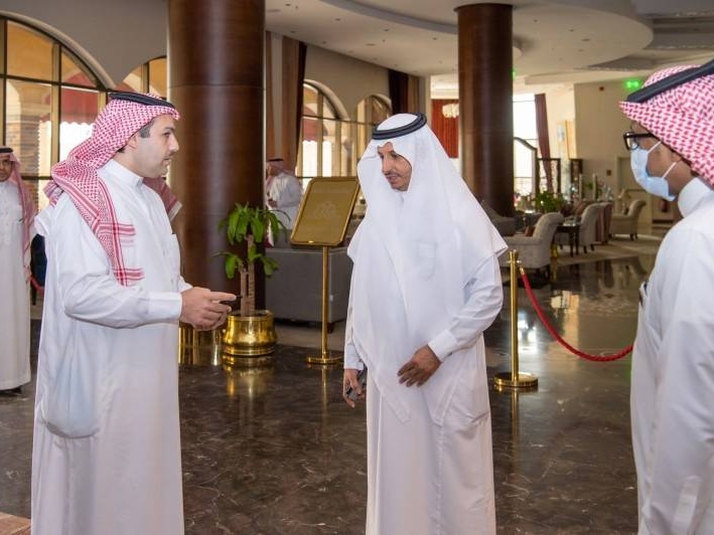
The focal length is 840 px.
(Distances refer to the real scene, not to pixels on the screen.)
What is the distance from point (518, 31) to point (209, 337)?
38.1 ft

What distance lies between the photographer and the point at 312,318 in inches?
340

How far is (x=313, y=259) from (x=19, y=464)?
14.8ft

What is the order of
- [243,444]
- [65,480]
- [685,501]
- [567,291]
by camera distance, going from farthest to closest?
[567,291]
[243,444]
[65,480]
[685,501]

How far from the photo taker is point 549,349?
7434 mm

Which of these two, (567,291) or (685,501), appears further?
(567,291)

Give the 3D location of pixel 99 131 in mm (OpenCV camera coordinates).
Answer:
(-777, -411, 2523)

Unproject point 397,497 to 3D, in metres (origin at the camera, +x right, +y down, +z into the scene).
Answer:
(0.13, 0.74, 2.70)

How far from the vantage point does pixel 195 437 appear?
4.80m

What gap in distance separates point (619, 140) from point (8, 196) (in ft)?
78.2

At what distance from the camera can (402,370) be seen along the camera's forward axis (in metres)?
2.72

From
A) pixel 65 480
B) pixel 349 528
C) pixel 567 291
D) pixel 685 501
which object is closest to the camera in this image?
pixel 685 501

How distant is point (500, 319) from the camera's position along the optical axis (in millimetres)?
9222

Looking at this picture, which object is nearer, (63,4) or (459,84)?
(63,4)

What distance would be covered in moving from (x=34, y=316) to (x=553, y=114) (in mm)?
23121

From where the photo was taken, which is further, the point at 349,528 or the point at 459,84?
the point at 459,84

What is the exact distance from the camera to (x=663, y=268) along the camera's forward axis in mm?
1711

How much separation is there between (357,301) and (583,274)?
11.4 meters

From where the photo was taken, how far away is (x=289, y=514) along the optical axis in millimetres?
3657

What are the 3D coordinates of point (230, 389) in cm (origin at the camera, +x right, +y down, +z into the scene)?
(-91, 88, 601)

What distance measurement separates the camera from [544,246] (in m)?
12.3

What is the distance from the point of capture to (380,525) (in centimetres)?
272

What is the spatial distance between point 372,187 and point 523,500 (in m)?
1.76
